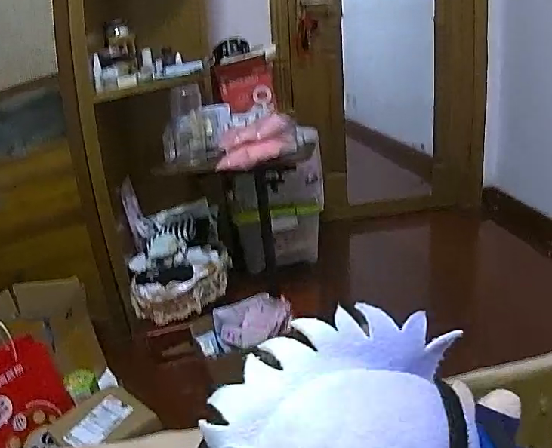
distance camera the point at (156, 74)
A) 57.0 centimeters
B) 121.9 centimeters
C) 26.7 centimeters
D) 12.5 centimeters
B
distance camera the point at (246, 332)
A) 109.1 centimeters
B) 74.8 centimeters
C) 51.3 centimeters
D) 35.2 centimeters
A
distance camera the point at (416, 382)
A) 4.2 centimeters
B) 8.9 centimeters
B
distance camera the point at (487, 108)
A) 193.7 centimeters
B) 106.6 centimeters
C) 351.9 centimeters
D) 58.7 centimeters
A
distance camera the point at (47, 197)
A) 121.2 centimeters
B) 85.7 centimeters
A
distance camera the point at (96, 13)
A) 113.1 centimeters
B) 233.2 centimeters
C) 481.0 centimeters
A
